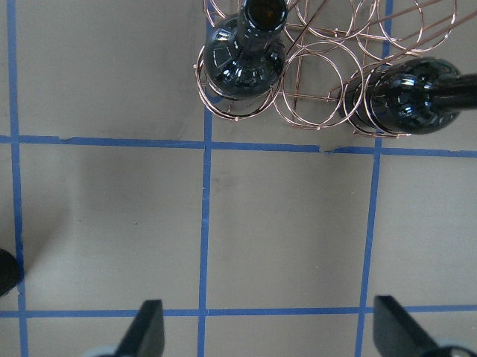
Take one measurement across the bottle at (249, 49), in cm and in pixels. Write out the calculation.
Physical size ~ 6.9 cm
Edges: (204, 49), (285, 49)
Size in pixels = 285 - 204 = 81 px
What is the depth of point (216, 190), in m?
0.47
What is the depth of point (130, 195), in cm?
46.3
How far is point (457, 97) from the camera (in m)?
0.27
